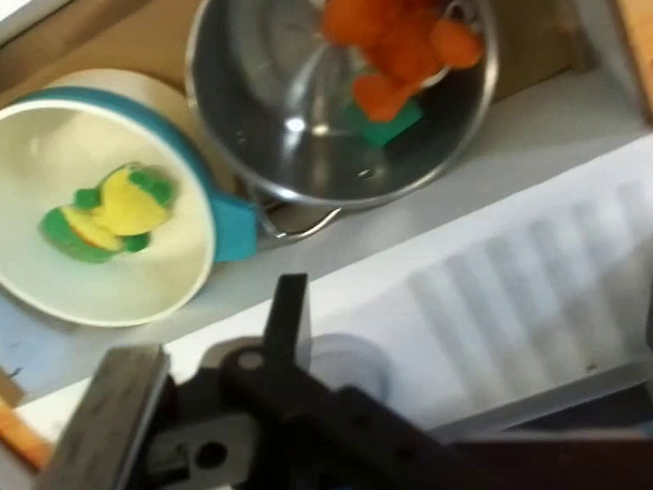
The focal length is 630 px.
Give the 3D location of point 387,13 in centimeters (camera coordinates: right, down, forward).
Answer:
(2.6, -10.1, 27.0)

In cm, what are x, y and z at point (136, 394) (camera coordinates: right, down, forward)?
(-3.1, 2.4, 10.6)

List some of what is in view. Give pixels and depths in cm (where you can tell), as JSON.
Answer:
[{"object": "cream pot", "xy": [3, 193], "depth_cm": 33.4}, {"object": "green block", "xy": [383, 126]}, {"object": "steel pot", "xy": [259, 28], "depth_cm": 30.0}, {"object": "orange plush", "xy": [381, 3], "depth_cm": 26.8}, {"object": "white ribbed drainboard", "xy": [509, 262], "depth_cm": 25.9}]

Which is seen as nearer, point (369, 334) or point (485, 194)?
point (485, 194)

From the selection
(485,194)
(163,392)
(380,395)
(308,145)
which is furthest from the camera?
(308,145)

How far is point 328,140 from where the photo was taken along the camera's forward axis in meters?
0.322

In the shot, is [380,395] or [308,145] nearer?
[380,395]

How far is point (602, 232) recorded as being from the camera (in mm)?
247

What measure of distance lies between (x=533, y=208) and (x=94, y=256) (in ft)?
0.801

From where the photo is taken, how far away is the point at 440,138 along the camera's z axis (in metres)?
0.293

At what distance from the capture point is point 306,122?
323mm

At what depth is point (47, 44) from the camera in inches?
12.76

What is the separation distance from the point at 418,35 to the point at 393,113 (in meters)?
0.036

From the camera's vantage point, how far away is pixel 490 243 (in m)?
0.256

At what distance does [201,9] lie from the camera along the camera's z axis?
248 millimetres

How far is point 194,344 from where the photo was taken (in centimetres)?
30.2

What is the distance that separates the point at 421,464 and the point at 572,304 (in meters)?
0.203

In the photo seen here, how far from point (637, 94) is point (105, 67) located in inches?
9.88
